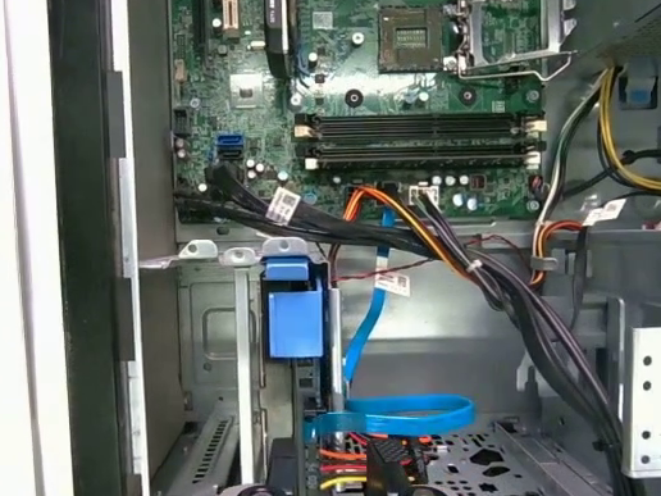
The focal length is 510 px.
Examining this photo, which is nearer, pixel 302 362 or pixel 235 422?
pixel 302 362

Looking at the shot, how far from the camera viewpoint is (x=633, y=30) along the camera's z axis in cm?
27.9

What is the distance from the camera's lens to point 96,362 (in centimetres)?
18.1

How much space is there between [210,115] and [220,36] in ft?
0.172

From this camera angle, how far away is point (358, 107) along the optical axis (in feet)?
1.123

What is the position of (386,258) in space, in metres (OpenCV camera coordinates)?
(0.032, 0.006, 0.302)

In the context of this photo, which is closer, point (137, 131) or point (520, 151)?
point (137, 131)

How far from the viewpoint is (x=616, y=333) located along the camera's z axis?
34.9 cm

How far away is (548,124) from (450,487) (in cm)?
24.6

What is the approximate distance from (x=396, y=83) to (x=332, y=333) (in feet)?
0.655

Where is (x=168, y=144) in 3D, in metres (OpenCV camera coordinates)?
(-0.104, -0.066, 0.322)

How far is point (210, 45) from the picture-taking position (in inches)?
13.22

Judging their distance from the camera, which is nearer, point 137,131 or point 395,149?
point 137,131

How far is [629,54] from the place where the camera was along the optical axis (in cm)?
31.5

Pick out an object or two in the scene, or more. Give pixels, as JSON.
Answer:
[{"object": "blue data cable", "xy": [395, 415]}]

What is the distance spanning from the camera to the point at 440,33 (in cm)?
34.4

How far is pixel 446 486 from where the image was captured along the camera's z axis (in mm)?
283

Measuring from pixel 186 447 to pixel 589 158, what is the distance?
0.329m
